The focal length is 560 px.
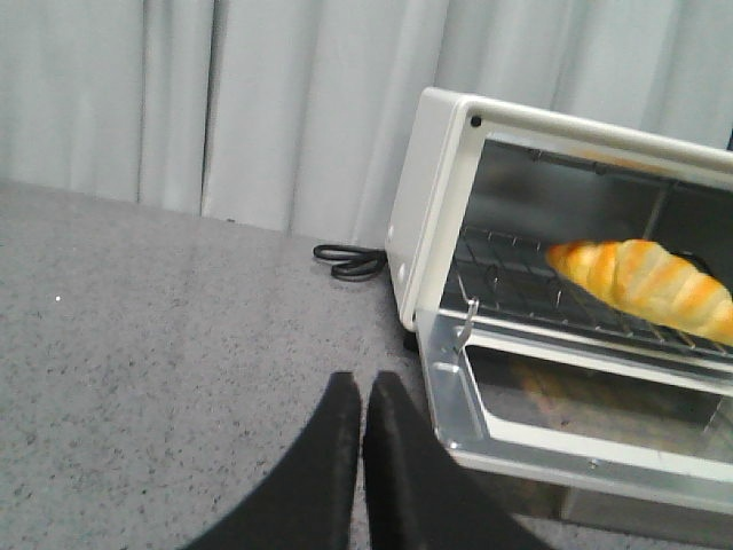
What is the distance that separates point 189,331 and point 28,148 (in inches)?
15.18

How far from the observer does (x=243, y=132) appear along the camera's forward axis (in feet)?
2.114

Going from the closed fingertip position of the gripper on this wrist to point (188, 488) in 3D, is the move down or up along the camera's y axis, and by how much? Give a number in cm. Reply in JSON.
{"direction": "down", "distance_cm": 7.9}

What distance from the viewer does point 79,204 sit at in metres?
0.617

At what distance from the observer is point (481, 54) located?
0.663 metres

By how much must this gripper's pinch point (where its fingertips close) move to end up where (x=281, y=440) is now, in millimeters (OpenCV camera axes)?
(-47, 72, 199)

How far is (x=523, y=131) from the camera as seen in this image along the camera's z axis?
388 millimetres

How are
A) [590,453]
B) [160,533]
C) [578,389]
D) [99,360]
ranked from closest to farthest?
[160,533] < [590,453] < [99,360] < [578,389]

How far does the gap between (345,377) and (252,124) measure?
57.6 cm

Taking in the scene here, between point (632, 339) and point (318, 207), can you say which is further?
point (318, 207)

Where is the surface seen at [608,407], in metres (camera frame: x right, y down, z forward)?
(0.183, 0.118, 0.432)

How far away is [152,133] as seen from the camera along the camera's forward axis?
2.094 feet

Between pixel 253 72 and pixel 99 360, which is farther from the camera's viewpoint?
pixel 253 72

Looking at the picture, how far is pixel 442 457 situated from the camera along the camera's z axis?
0.265ft

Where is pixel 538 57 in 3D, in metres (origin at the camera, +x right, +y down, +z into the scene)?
(0.199, -0.226, 0.661)

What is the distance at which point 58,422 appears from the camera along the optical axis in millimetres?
293

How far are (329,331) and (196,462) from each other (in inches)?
7.15

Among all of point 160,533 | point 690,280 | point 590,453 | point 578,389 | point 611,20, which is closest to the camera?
point 160,533

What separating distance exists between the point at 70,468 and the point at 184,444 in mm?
53

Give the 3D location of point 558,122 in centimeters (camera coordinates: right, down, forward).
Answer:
(12.6, -8.6, 37.6)

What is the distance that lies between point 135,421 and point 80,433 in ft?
0.088

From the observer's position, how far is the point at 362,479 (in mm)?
276

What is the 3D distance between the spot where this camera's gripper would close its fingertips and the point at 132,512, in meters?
0.186

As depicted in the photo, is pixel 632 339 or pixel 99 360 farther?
pixel 632 339

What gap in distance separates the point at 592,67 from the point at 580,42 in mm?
32

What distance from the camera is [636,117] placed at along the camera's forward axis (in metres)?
0.666

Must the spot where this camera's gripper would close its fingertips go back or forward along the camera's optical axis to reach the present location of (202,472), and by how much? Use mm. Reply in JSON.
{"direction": "forward", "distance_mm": 164}
